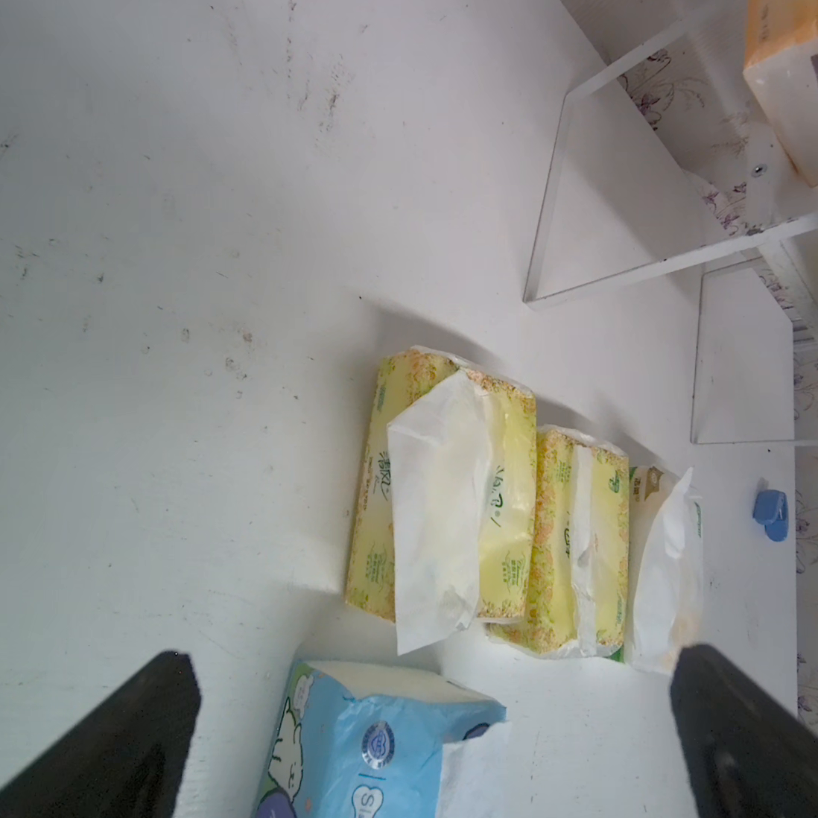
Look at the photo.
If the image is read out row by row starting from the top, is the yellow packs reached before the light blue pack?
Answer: Yes.
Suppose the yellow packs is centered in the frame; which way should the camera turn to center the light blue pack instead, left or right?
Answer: Left.
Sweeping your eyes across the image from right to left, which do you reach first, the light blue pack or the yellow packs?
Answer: The yellow packs.
